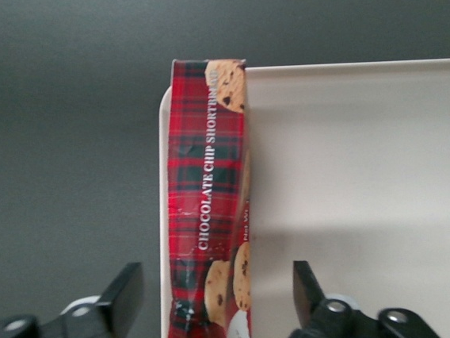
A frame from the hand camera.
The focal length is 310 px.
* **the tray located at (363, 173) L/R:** right
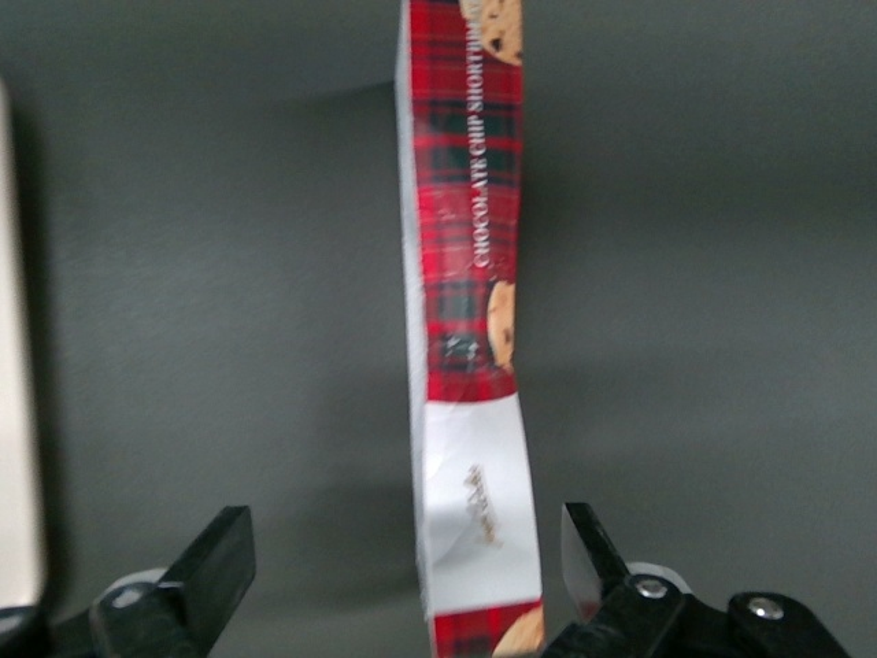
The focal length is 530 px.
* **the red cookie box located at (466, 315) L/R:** right
